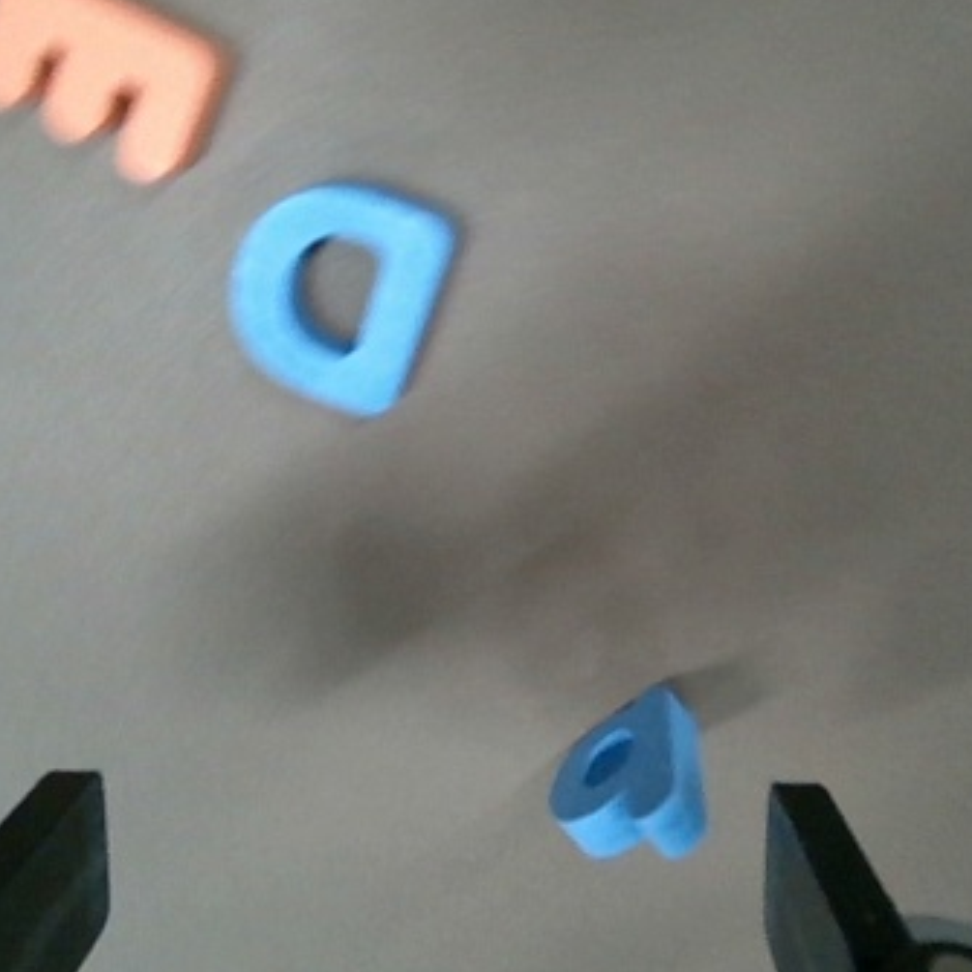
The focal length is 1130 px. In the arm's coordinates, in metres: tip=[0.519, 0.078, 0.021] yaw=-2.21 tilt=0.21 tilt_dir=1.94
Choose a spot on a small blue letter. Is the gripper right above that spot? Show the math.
Small blue letter: pixel (361, 375)
Where the gripper would land: (466, 730)
Offset right in the picture: about -0.013 m
Offset up in the picture: about 0.064 m
Picture right, in the arm's axes = (cos(yaw), sin(yaw)) = (cos(-2.21), sin(-2.21)) = (-0.597, -0.803)
Picture up, in the arm's axes = (-sin(yaw), cos(yaw)) = (0.803, -0.597)
Move = offset right * picture right + offset up * picture up = -0.013 * (-0.597, -0.803) + 0.064 * (0.803, -0.597) = (0.059, -0.028) m
Goal = tip + move = (0.519, 0.078) + (0.059, -0.028) = (0.578, 0.050) m
Length of the move = sqrt(0.059^2 + (-0.028)^2) = 0.065 m
Lined up (within 0.02 m)? 0.065 >= 0.02, so no
